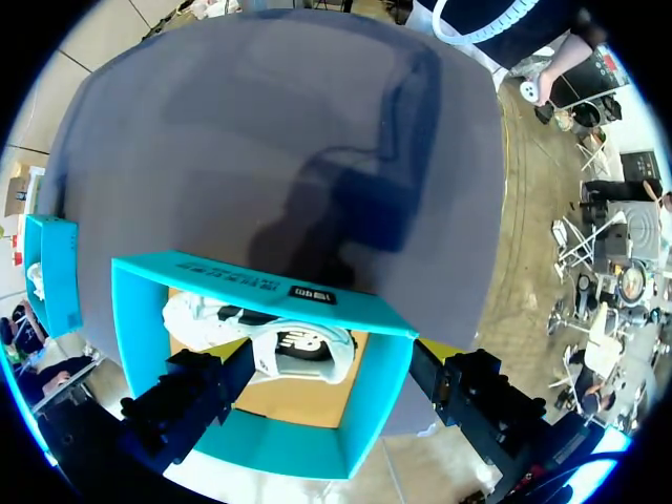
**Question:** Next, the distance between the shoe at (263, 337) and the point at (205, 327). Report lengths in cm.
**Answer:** 8.5 cm

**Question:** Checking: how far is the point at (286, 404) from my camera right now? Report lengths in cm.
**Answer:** 33.9 cm

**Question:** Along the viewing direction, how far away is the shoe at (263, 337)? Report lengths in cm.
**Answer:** 22.5 cm

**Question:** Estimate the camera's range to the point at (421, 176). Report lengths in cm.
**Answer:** 33.4 cm

